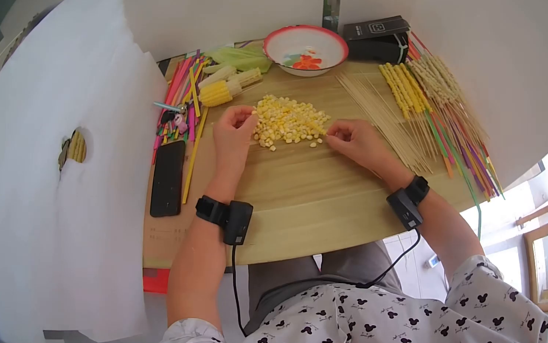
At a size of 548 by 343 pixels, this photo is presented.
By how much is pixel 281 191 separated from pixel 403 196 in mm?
215

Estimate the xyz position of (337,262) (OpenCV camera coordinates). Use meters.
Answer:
(0.153, 0.226, 0.515)

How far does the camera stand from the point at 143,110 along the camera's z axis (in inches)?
17.30

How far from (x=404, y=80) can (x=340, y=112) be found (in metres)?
0.20

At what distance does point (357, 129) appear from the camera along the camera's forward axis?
36.4 centimetres

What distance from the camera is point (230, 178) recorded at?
349 mm

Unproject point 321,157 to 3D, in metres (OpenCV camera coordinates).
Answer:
(0.092, -0.028, 0.432)

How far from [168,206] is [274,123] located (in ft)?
0.88

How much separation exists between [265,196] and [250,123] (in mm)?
135

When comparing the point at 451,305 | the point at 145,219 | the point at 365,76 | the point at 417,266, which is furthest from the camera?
the point at 417,266

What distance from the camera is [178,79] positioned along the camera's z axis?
544 mm

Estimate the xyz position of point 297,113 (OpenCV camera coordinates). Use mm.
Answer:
(48, -121, 458)

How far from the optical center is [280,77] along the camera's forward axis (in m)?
0.53

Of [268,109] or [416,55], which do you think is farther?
[416,55]

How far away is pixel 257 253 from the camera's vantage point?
14.07 inches

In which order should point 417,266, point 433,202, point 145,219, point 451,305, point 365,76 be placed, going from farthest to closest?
point 417,266, point 365,76, point 145,219, point 433,202, point 451,305

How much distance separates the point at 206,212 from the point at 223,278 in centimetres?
11.5

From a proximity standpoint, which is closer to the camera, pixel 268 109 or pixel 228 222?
pixel 228 222

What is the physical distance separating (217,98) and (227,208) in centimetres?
26.8

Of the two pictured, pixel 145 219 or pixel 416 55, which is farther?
pixel 416 55

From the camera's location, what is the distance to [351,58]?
1.37 metres

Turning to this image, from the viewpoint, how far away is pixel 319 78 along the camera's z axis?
516 mm

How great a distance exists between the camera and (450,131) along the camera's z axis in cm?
40.5
